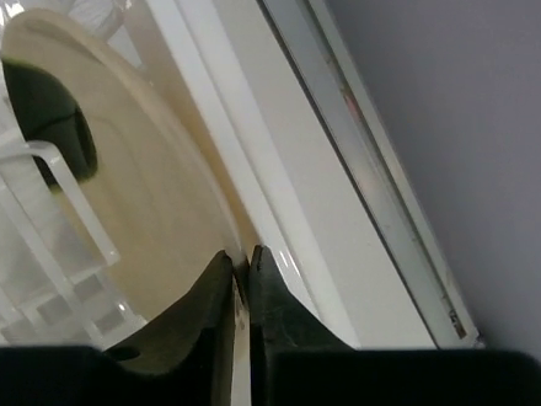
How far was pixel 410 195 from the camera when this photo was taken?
1.228 feet

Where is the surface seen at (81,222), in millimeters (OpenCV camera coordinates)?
(-89, 9, 228)

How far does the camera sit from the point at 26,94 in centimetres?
20.0

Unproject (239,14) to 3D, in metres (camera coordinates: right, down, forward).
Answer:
(-0.019, -0.112, 0.285)

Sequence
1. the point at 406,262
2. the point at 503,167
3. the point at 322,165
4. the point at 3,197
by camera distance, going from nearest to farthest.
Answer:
the point at 3,197 → the point at 503,167 → the point at 322,165 → the point at 406,262

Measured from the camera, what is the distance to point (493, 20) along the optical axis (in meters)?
0.231

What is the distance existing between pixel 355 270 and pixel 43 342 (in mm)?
202

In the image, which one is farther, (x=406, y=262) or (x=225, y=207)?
(x=406, y=262)

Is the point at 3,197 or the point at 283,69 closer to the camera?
the point at 3,197

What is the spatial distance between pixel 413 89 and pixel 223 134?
0.686 ft

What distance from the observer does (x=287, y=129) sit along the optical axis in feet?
1.005

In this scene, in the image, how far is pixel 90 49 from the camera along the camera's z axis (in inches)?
6.48

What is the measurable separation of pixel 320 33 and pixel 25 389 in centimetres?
32.2

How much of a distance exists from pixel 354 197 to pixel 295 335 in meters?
0.262

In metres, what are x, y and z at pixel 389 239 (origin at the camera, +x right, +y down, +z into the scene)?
(0.088, 0.027, 0.365)

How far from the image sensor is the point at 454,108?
29.1cm

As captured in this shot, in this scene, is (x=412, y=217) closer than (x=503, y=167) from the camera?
No

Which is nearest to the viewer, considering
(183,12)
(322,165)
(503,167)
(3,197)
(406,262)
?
(183,12)

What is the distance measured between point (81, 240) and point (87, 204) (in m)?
0.038

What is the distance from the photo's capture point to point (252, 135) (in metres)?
0.141

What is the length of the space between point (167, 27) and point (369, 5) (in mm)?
202

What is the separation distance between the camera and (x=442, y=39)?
0.872ft

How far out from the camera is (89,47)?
0.541 ft
